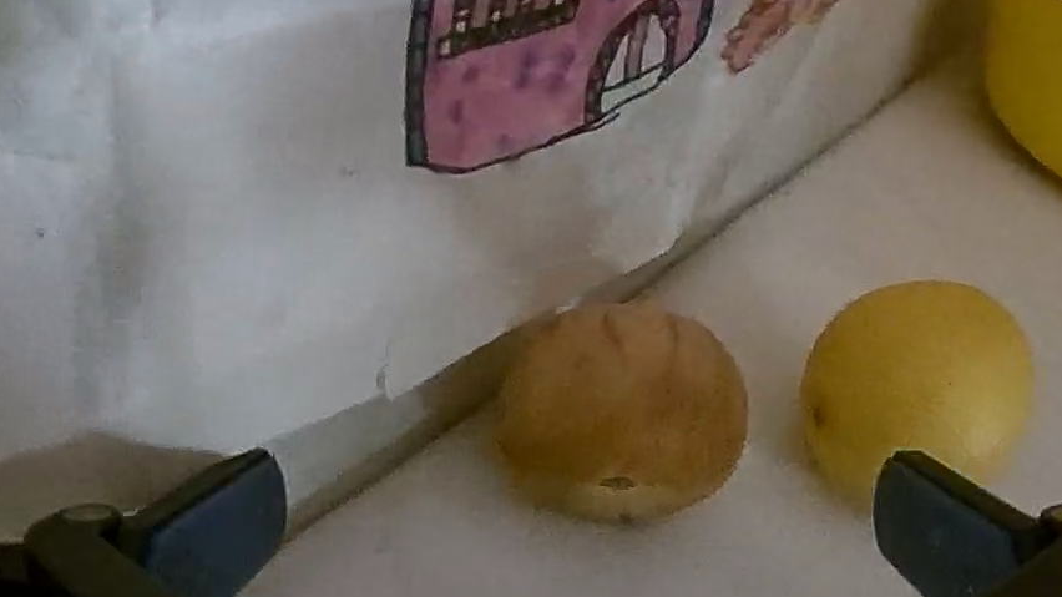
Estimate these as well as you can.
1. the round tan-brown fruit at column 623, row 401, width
1.9 inches
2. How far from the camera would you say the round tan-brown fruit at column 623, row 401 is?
6.6 inches
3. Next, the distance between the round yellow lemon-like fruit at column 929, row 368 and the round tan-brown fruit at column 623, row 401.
2.8 inches
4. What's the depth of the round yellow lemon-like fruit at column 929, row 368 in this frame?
7.5 inches
